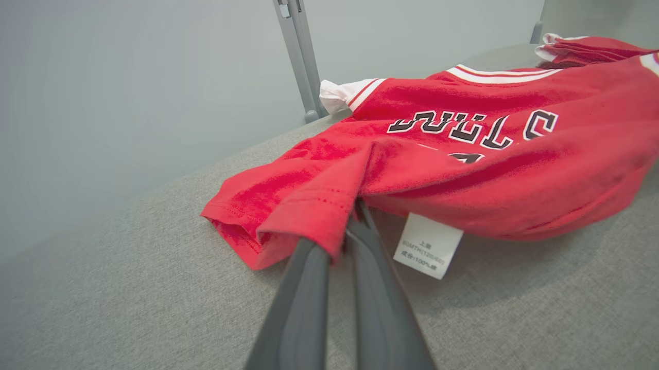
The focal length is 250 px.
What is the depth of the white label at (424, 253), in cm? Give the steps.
Real size ≈ 2.6 cm
Endpoints: (418, 271), (436, 222)
Apparent size = √((436 - 418)² + (271 - 222)²) = 52 px
Distance = focal length × real size / apparent size = 250 × 2.6 / 52 = 12.5 cm
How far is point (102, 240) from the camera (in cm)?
26.0
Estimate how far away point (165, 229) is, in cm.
25.2
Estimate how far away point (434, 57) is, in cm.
77.1
